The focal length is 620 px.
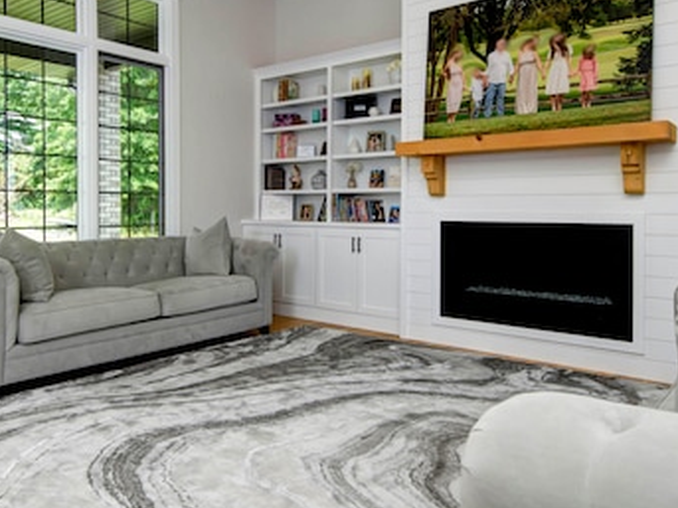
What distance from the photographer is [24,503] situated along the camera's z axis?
2195 mm

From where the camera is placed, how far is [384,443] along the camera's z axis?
2.74 metres

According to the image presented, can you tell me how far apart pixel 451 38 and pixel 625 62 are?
1293mm

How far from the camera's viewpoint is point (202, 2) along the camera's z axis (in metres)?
5.77

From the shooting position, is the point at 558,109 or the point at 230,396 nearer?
the point at 230,396

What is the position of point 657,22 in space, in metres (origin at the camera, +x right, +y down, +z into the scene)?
(1.99, -1.45, 3.80)

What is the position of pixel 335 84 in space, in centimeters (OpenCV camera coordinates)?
(-4, -166, 592)

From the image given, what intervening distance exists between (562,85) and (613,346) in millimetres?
1755

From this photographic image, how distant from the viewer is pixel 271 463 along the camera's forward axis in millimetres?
2523

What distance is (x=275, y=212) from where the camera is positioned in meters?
6.30

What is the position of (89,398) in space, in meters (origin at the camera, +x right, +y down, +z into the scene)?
(-1.34, 0.77, 3.37)

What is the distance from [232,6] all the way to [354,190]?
7.61ft

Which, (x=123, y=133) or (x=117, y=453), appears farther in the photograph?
(x=123, y=133)

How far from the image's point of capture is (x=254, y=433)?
285 centimetres

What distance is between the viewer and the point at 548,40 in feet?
13.6

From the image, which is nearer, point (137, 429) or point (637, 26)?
point (137, 429)

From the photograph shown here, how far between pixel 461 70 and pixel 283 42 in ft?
8.63

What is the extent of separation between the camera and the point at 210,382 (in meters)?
3.67

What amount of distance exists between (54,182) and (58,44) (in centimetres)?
108

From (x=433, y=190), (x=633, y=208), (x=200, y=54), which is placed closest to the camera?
(x=633, y=208)

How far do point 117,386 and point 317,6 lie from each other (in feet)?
14.2

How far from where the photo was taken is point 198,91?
5.78 metres

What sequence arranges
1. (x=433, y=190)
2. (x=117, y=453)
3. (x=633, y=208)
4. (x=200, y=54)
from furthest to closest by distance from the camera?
(x=200, y=54) > (x=433, y=190) > (x=633, y=208) > (x=117, y=453)
